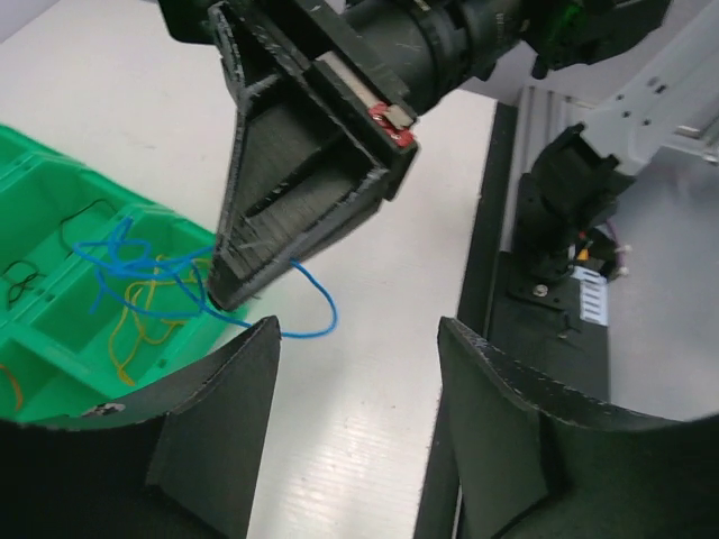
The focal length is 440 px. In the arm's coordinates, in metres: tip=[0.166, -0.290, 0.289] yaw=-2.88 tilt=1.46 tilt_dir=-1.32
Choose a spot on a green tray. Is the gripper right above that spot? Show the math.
Green tray: pixel (53, 343)
Going straight down, the gripper lands at: (319, 468)
Offset right in the picture ~ -0.208 m
Offset up in the picture ~ 0.069 m
Picture right, in the arm's axes = (cos(yaw), sin(yaw)) = (cos(-2.88), sin(-2.88)) = (-0.966, -0.259)
Picture up, in the arm's axes = (-sin(yaw), cos(yaw)) = (0.259, -0.966)
Move = offset right * picture right + offset up * picture up = -0.208 * (-0.966, -0.259) + 0.069 * (0.259, -0.966) = (0.219, -0.013) m
Goal = tip + move = (0.166, -0.290) + (0.219, -0.013) = (0.385, -0.303) m
Length of the move = sqrt(0.219**2 + (-0.013)**2) = 0.219 m
Lined up (within 0.02 m)? 0.219 >= 0.02, so no
